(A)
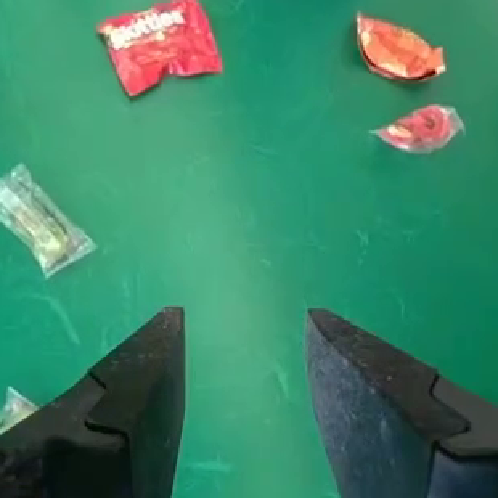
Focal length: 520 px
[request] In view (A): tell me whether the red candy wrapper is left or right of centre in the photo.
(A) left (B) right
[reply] (A) left
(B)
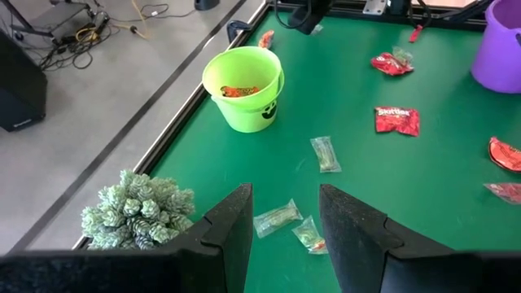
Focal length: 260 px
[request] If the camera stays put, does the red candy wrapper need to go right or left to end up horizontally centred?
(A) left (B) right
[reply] (A) left
